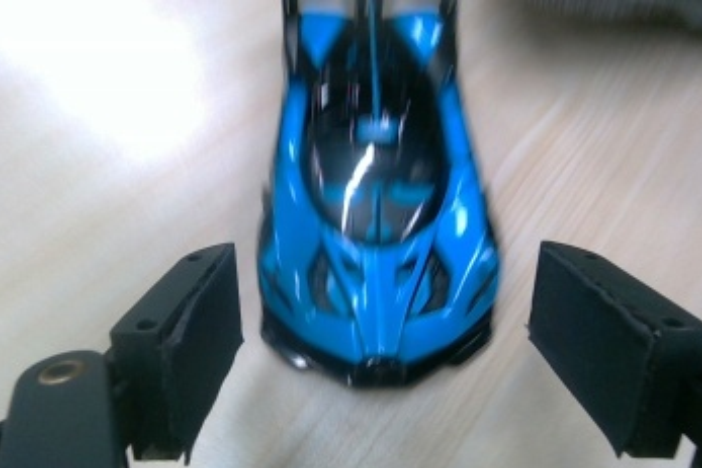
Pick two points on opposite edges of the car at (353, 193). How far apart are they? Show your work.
Actual span ≈ 6.5 cm
Edges: (266, 193), (484, 193)
Apparent span = 484 - 266 = 218 px
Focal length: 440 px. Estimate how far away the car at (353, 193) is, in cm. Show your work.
Distance from the camera = focal length · actual span / apparent span = 440 · 6.5 / 218 = 13.1 cm
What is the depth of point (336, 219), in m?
0.12
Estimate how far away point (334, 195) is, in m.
0.13
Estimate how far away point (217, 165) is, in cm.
16.5
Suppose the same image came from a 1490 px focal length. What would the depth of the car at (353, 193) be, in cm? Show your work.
Distance from the camera = focal length · actual span / apparent span = 1490 · 6.5 / 218 = 44.4 cm
